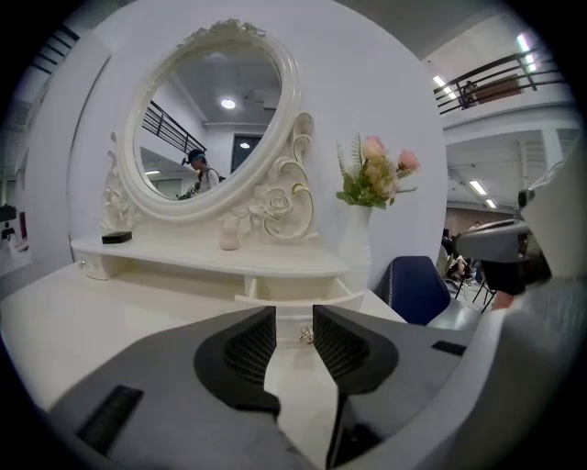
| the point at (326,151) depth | 31 centimeters. |
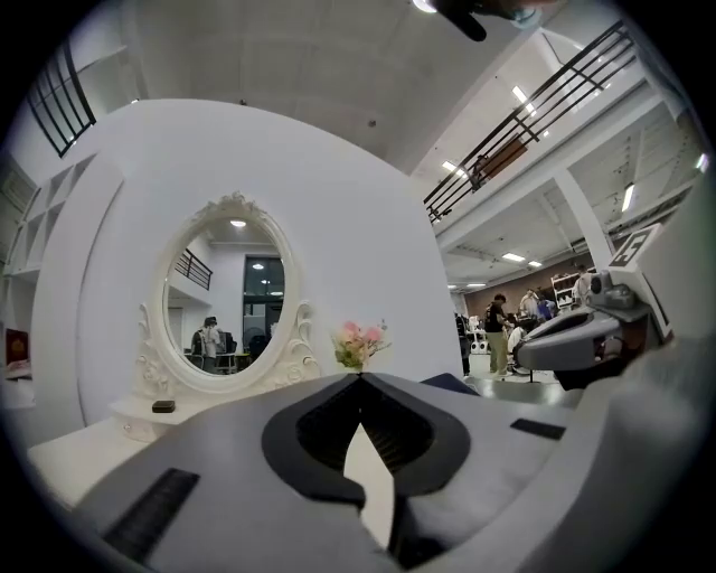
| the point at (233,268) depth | 55 centimeters. |
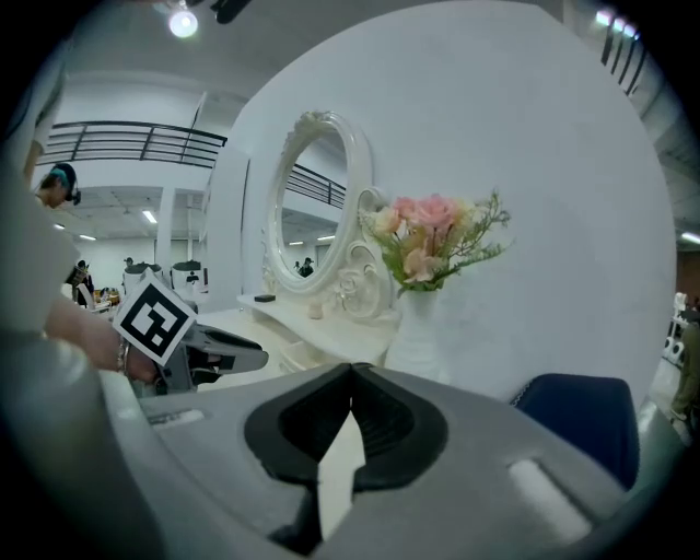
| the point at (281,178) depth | 66 centimeters. |
